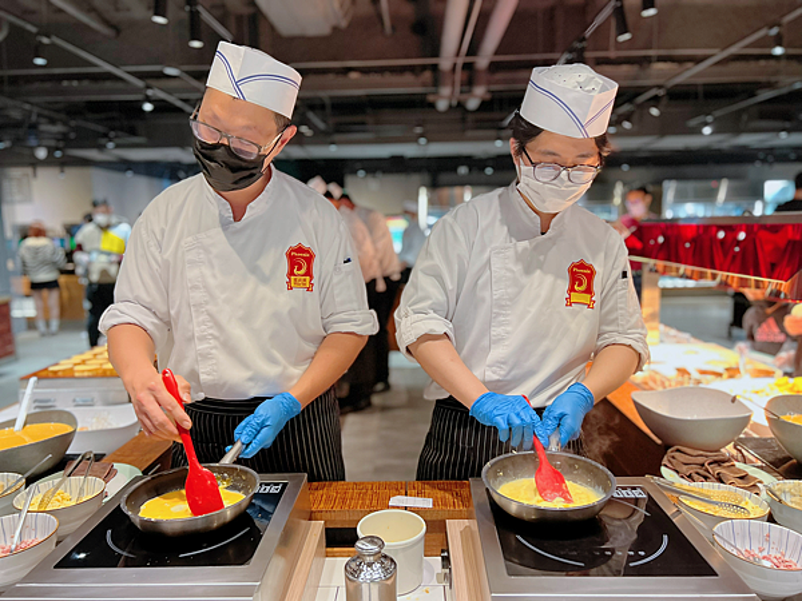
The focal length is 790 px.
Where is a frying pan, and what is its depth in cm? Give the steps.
Position in the image: (178, 482)
Edge pixels: (124, 512), (258, 486)
Apparent span = sqrt((258 - 124)**2 + (512 - 486)**2) = 136 px
Real span ~ 21.5 cm
Distance from the camera = focal length * real span / apparent span = 790 * 21.5 / 136 = 124.9 cm
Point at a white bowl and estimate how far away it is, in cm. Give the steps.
Position in the image: (693, 416)
Edge pixels: (635, 408), (747, 425)
Apparent span = sqrt((747 - 635)**2 + (425 - 408)**2) = 113 px
Real span ~ 25.2 cm
Distance from the camera = focal length * real span / apparent span = 790 * 25.2 / 113 = 176.2 cm
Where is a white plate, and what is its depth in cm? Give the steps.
Position in the image: (742, 466)
Edge pixels: (660, 473), (775, 478)
Apparent span = sqrt((775 - 660)**2 + (478 - 473)**2) = 115 px
Real span ~ 22.6 cm
Distance from the camera = focal length * real span / apparent span = 790 * 22.6 / 115 = 155.3 cm
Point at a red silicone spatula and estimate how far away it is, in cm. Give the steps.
Position in the image: (198, 473)
Edge pixels: (166, 370), (209, 512)
Apparent span = sqrt((209 - 166)**2 + (512 - 370)**2) = 148 px
Real span ~ 23.0 cm
Distance from the camera = focal length * real span / apparent span = 790 * 23.0 / 148 = 122.8 cm
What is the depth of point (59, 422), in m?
1.693
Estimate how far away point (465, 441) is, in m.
1.610
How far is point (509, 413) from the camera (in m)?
1.338
